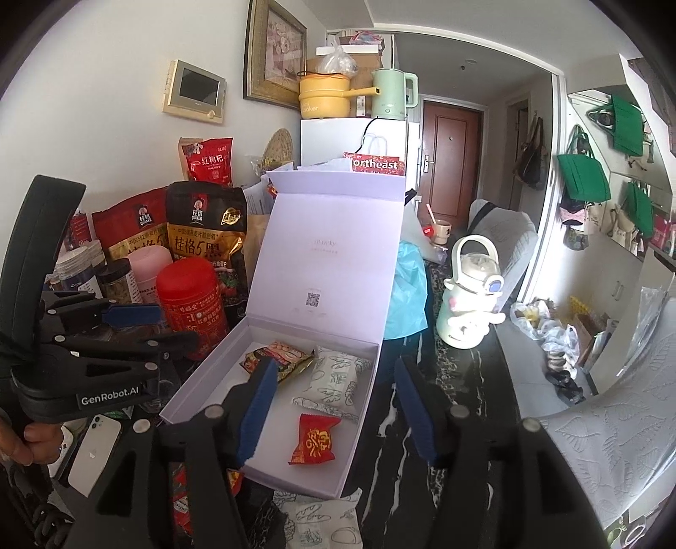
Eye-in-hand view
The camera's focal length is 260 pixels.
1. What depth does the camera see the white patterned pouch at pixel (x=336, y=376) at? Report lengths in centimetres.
31.9
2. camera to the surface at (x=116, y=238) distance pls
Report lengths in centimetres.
36.8
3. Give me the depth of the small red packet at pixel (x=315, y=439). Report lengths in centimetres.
25.8
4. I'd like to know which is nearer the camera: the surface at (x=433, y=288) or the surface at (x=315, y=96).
surface at (x=433, y=288)
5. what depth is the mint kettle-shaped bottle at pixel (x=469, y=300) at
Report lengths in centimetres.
37.1
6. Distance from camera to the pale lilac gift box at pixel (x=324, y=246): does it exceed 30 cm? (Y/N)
Y
